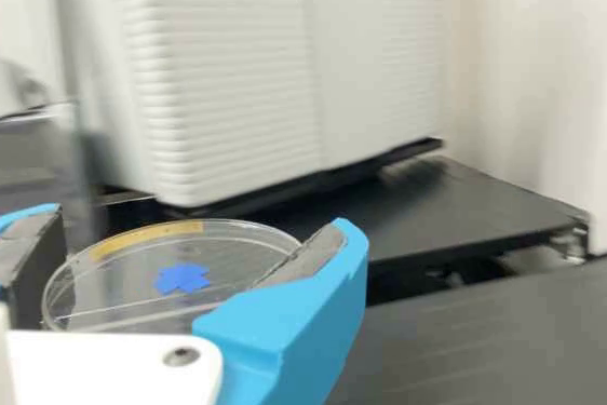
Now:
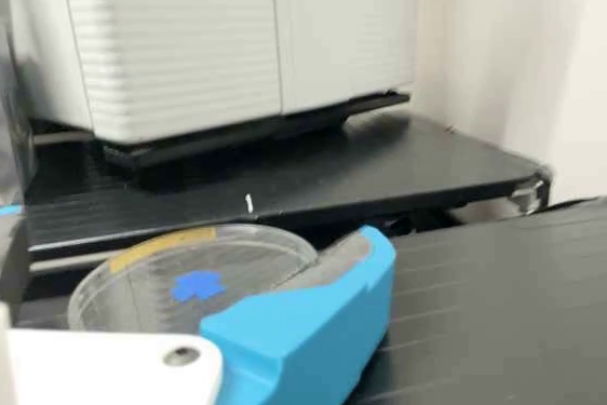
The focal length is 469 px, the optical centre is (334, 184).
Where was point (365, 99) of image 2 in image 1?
[399, 150]
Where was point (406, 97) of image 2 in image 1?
[440, 143]
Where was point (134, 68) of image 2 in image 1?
[194, 141]
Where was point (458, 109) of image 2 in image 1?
[493, 153]
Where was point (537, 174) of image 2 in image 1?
[576, 221]
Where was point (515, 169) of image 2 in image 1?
[552, 216]
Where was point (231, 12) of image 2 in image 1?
[277, 84]
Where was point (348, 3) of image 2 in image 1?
[381, 65]
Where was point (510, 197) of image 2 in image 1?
[550, 245]
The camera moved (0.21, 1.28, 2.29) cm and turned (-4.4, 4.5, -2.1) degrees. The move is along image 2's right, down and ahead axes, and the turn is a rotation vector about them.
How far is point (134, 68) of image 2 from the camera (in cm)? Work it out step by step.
In image 1: (194, 141)
Lens distortion: small
Corrected for the turn = (194, 141) rotated by (4.4, -4.5, 2.1) degrees = (154, 97)
Parallax in y = 97 - 68 = 29 px
Pixels from centre = 97 - 184 = -87 px
Depth = (focal length * move down - pixels from centre * move ahead) / parallax = (469 * 1.28 - (-87) * 2.29) / 29 = (600.32 - (-199.23)) / 29 = 799.55 / 29 = 27.6 cm
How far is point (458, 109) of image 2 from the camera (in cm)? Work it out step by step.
In image 1: (493, 153)
Lens distortion: small
Corrected for the turn = (493, 153) rotated by (4.4, -4.5, 2.1) degrees = (456, 123)
Parallax in y = 123 - 109 = 14 px
Pixels from centre = 123 - 184 = -61 px
Depth = (focal length * move down - pixels from centre * move ahead) / parallax = (469 * 1.28 - (-61) * 2.29) / 14 = (600.32 - (-139.69)) / 14 = 740.01 / 14 = 52.9 cm
